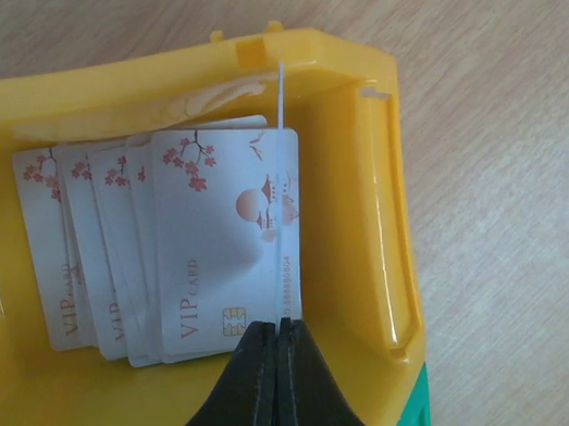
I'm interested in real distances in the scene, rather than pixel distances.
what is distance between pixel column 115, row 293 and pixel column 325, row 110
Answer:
About 108 millimetres
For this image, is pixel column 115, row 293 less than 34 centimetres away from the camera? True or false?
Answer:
True
